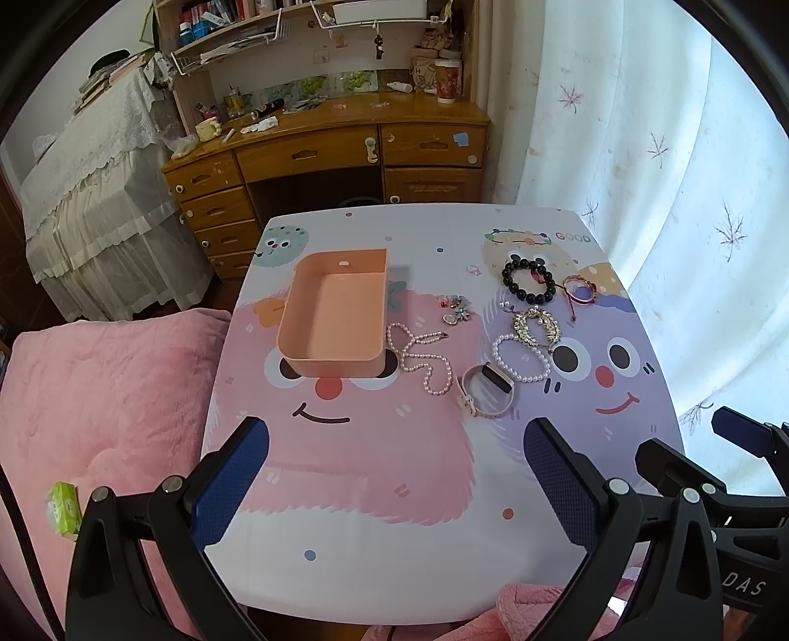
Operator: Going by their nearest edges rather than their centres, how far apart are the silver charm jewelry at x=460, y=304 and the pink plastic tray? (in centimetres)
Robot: 7 centimeters.
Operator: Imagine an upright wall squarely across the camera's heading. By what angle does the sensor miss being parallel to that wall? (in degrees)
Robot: 54 degrees.
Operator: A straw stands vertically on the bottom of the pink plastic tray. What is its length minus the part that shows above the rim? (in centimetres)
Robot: 4 centimeters.
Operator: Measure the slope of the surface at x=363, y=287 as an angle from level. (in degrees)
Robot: 2 degrees.
